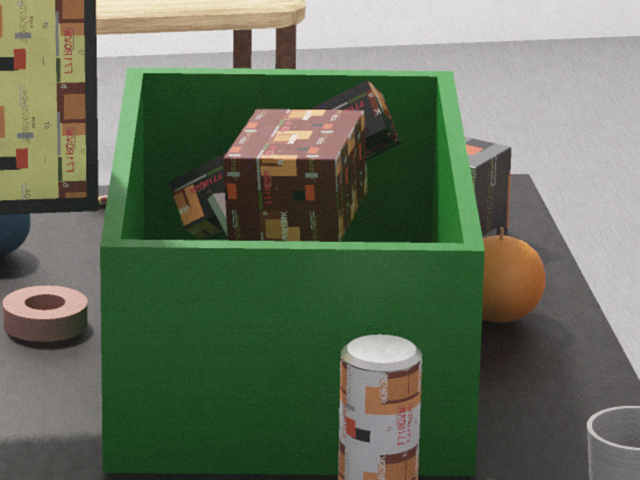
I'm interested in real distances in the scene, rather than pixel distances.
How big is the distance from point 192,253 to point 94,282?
389mm

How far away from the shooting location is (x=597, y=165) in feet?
15.160

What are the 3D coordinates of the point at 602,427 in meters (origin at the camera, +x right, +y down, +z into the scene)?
(0.183, 0.121, 1.869)

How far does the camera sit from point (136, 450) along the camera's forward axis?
200.4 cm

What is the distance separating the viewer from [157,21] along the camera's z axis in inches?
150.11

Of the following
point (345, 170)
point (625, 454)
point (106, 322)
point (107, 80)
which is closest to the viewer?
point (625, 454)

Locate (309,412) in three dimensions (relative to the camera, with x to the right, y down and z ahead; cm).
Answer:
(-0.7, 11.9, 199.5)

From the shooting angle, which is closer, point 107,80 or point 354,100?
point 354,100

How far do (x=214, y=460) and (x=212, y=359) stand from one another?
0.253 feet

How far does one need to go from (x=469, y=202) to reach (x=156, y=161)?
1.209 feet

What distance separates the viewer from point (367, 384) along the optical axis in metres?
1.869

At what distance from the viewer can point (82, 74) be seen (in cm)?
207.9

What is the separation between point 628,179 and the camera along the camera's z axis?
4.564m

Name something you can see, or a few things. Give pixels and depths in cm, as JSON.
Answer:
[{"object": "box", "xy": [295, 175], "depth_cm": 208.8}]

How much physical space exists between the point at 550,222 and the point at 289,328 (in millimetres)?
546

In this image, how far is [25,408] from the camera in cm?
210.5

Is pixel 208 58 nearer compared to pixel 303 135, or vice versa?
pixel 303 135

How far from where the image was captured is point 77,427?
2.077 meters
